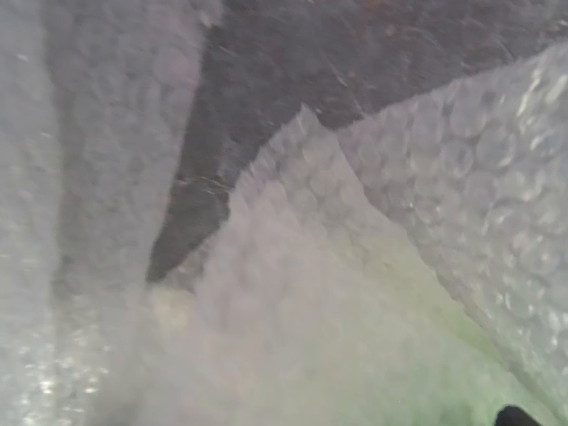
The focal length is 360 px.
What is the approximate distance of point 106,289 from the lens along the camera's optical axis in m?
0.127

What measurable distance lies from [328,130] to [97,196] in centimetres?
7.9

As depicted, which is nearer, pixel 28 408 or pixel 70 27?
pixel 70 27

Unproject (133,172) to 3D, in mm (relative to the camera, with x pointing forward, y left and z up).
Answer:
(119, 48, 12)

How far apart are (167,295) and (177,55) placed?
75 mm

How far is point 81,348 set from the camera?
5.16 inches

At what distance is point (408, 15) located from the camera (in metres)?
0.121

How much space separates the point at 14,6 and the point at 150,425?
111mm

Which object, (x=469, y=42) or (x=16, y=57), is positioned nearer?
(x=16, y=57)

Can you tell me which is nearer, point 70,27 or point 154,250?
point 70,27

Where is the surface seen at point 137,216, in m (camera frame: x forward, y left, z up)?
(0.123, 0.048, -0.001)

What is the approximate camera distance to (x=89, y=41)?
0.354ft

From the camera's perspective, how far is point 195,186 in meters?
0.123

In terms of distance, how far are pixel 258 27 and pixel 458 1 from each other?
0.070 metres

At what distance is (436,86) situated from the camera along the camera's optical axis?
0.128 meters

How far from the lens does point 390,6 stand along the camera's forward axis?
11.9 cm

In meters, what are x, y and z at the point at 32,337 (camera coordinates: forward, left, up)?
(0.127, 0.086, -0.040)

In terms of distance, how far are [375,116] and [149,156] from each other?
78mm

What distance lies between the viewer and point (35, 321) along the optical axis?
126 mm

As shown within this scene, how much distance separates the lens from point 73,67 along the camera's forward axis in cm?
10.9

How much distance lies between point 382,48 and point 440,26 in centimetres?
2.2
